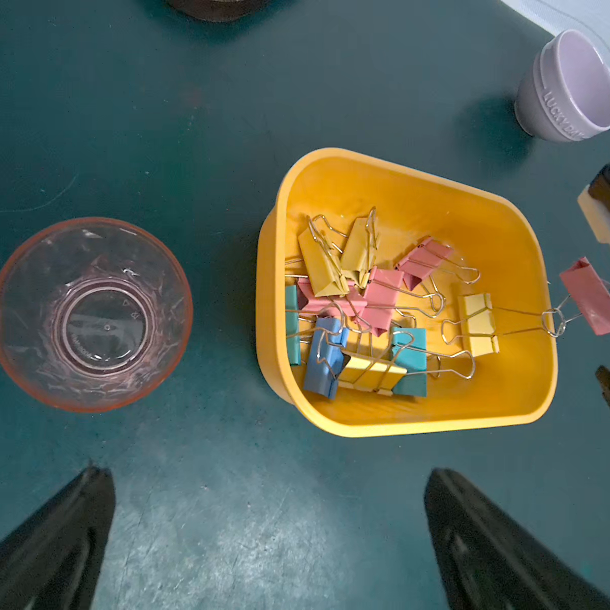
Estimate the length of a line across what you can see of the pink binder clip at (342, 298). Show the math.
Real span ≈ 5.3 cm
Opposite edges: (298, 295), (367, 301)
Span in pixels = sqrt((367 - 298)^2 + (301 - 295)^2) = 69 px
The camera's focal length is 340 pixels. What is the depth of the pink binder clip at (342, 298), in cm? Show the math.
Depth = focal length * real span / span in pixels = 340 * 5.3 / 69 = 26.1 cm
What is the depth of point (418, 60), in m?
0.366
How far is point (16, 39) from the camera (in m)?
0.214
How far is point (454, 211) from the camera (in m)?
0.283
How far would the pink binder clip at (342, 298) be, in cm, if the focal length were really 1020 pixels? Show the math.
Depth = focal length * real span / span in pixels = 1020 * 5.3 / 69 = 78.3 cm
